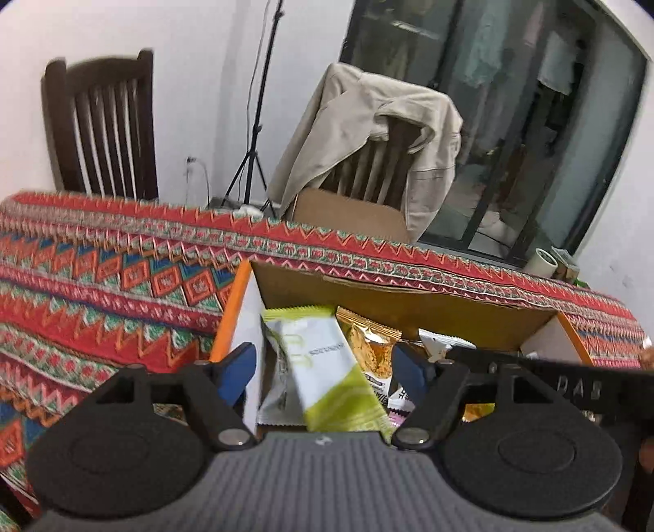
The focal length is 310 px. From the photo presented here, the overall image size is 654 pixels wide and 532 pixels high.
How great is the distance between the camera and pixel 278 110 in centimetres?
141.5

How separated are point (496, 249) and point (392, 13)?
1.906 m

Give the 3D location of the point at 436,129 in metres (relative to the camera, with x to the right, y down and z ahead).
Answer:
(0.373, -0.475, 0.887)

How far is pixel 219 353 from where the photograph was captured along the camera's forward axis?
0.152m

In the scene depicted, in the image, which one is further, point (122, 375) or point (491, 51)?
point (491, 51)

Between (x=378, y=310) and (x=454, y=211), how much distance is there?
208.1 cm

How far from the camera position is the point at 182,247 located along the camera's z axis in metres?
0.323

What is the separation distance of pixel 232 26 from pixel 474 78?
170.0cm

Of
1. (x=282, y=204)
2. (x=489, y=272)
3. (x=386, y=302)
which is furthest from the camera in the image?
(x=282, y=204)

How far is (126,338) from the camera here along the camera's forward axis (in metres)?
0.214

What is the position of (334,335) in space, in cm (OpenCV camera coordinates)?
(0.7, 4.5, 21.7)

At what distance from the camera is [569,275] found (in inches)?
67.80

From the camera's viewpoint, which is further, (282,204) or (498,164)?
(498,164)

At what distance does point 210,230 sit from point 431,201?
881mm

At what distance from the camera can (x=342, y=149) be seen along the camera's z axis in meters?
0.941

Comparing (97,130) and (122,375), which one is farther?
(97,130)

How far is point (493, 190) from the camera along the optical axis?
179.9cm

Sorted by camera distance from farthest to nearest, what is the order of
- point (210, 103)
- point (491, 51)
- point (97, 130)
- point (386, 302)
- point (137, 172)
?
point (491, 51), point (210, 103), point (137, 172), point (97, 130), point (386, 302)

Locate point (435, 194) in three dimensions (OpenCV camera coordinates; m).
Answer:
(0.399, -0.278, 1.020)

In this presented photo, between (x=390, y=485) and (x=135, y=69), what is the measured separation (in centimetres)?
94.2

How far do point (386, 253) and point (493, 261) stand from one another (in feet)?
6.794

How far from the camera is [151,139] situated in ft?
2.432

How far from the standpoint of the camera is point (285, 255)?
355 millimetres
